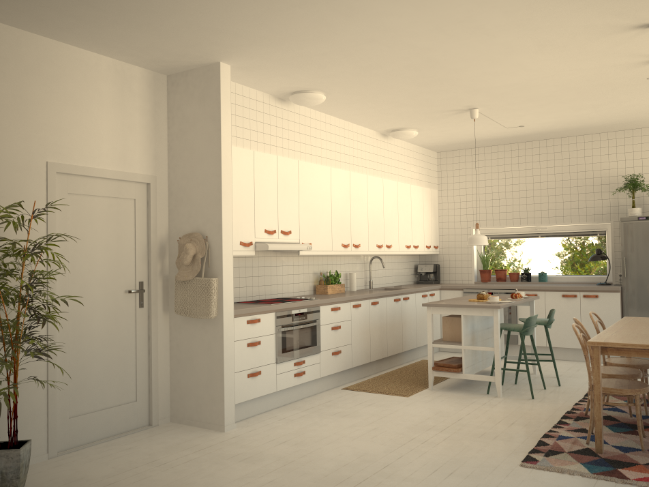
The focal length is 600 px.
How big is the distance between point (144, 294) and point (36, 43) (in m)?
1.99

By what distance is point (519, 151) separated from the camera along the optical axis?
27.5ft

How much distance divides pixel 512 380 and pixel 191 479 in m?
3.92

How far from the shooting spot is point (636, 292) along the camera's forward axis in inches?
279

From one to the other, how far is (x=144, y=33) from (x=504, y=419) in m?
4.01

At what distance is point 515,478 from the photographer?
3597mm

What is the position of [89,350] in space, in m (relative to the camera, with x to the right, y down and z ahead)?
(-1.73, 0.79, 4.48)

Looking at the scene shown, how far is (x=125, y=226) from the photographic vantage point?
15.6 feet

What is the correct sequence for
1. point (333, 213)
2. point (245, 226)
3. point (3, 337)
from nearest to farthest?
point (3, 337) → point (245, 226) → point (333, 213)

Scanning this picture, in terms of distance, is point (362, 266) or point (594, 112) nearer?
point (594, 112)

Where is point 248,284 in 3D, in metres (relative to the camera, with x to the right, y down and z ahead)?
(-0.74, 0.40, 5.91)

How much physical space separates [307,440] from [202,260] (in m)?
1.62

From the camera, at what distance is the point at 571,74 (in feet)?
17.2

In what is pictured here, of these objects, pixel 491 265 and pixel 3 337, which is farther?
pixel 491 265

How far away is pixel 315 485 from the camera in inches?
140

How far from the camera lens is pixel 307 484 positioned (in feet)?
11.7

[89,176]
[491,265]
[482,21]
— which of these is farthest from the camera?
[491,265]

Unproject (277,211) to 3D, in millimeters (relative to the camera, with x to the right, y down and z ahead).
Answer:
(-446, -303, 5787)

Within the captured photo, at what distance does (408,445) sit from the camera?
14.0 ft

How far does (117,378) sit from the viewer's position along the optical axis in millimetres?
4673

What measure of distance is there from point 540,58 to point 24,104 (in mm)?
3848

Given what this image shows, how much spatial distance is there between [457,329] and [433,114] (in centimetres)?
238

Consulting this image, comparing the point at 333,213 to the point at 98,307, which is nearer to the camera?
the point at 98,307
